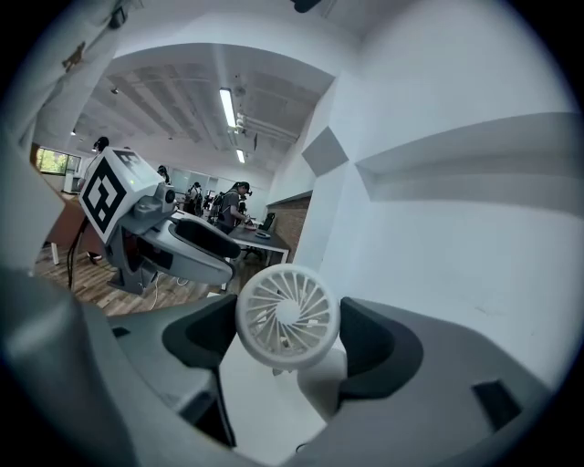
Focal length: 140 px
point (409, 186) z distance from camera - 0.475m
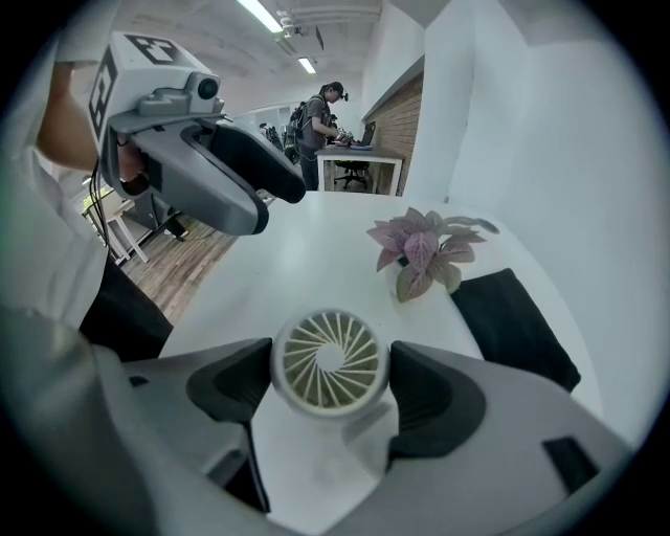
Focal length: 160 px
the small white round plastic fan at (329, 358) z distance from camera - 0.073m
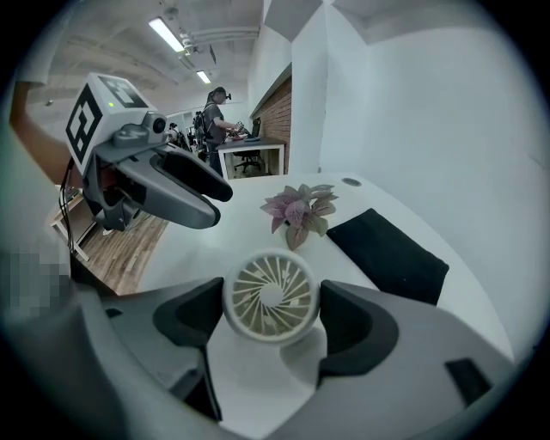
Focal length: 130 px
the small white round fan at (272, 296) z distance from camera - 0.088m
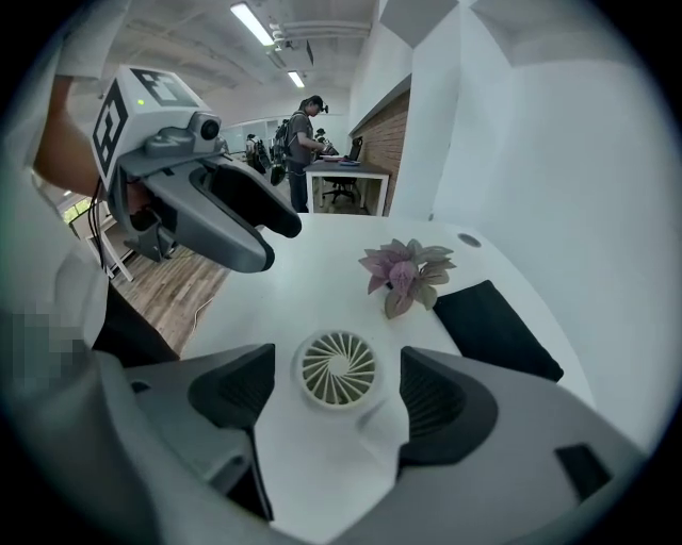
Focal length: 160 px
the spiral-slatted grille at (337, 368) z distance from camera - 0.100m
